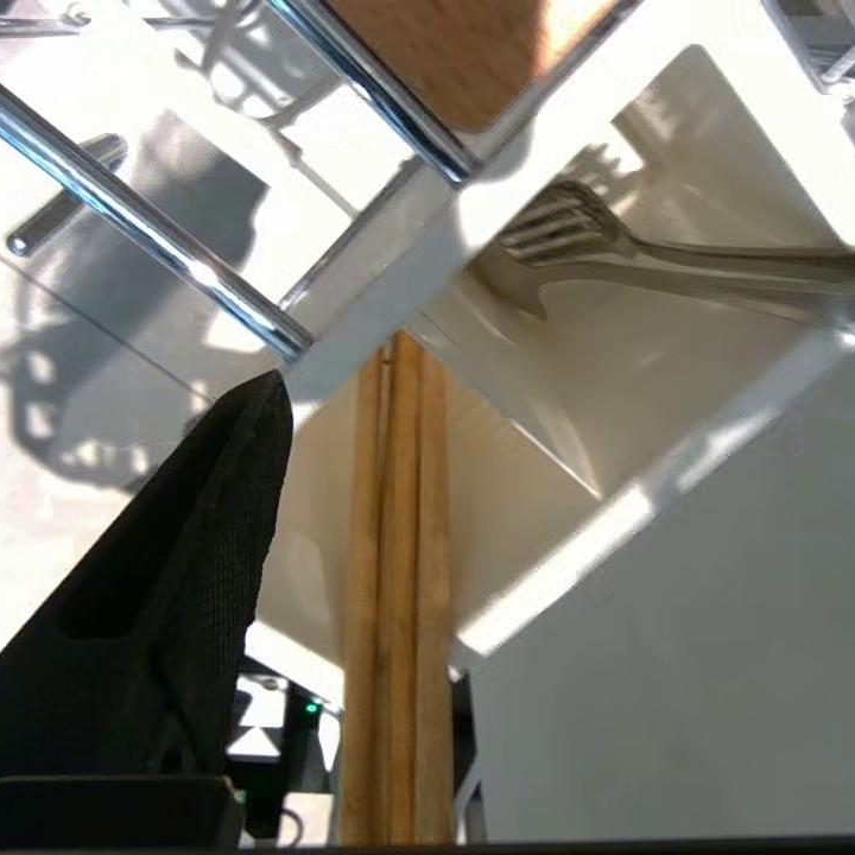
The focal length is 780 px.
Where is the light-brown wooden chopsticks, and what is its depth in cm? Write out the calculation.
Position in the image: (396, 594)
Opposite edges: (347, 589), (451, 589)
Size in pixels = 451 - 347 = 104 px
Physical size ≈ 2.5 cm
Distance from the camera = focal length × physical size / size in pixels = 780 × 2.5 / 104 = 18.8 cm
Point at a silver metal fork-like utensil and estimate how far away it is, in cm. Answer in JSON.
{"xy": [846, 279], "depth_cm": 15.3}
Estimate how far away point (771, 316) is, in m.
0.167
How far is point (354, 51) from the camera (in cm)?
12.4
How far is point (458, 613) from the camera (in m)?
0.180
